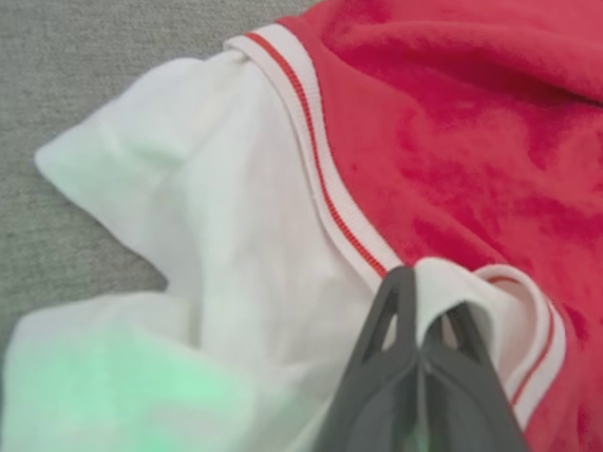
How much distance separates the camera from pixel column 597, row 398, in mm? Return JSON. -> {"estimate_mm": 128}
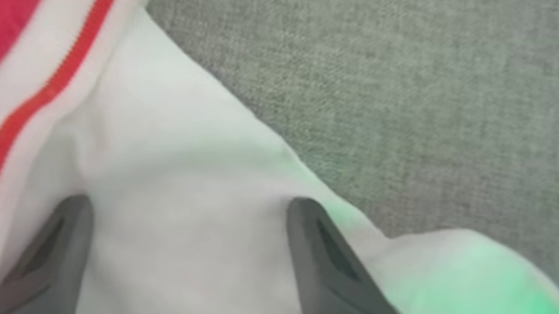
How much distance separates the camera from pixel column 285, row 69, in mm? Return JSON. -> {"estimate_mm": 126}
